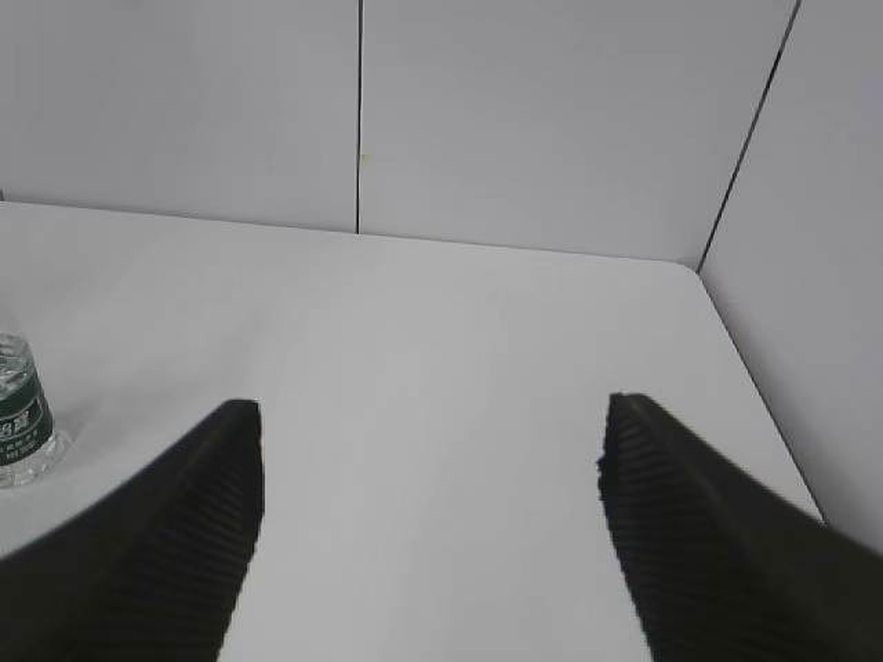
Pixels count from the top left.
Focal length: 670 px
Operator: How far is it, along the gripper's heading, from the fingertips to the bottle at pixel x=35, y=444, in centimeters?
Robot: 26.7
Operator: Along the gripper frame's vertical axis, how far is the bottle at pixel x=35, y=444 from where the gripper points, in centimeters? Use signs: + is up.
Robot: -18.7
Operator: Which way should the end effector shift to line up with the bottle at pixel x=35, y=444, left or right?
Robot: left
